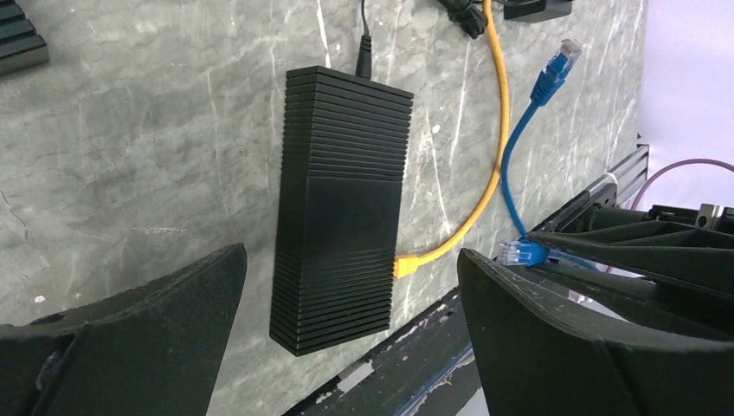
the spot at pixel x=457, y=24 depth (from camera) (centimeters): 26.8
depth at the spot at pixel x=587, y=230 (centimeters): 46.2
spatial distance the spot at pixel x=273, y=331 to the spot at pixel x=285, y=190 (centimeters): 7.6
